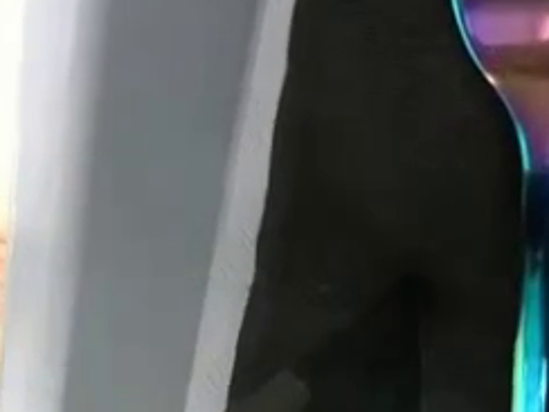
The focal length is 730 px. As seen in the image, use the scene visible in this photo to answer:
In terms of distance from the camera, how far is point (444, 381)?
4.49 inches

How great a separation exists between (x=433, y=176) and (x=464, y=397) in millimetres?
37

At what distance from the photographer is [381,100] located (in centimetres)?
10.0

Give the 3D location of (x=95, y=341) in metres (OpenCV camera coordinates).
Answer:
(-0.026, 0.020, 0.120)

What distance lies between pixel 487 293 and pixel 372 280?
18mm

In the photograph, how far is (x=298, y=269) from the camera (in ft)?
0.378

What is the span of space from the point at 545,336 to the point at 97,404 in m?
0.071

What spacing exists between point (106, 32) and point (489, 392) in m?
0.076

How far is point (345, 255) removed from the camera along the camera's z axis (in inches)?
4.40

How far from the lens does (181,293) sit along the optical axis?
12.1 centimetres

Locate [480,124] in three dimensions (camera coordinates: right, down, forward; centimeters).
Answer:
(2.8, -1.1, 9.7)

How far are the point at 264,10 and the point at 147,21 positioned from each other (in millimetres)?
15

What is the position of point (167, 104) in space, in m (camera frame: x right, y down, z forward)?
(-0.014, -0.014, 0.106)

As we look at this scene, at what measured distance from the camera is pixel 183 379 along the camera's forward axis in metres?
0.129

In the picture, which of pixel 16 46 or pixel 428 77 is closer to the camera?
pixel 428 77

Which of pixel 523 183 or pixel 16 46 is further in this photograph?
pixel 16 46

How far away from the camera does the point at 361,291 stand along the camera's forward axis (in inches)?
4.46

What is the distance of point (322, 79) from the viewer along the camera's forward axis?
4.03 inches

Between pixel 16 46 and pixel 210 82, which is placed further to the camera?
pixel 16 46

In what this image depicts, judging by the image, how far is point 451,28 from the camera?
3.67 inches

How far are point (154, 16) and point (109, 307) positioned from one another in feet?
0.146
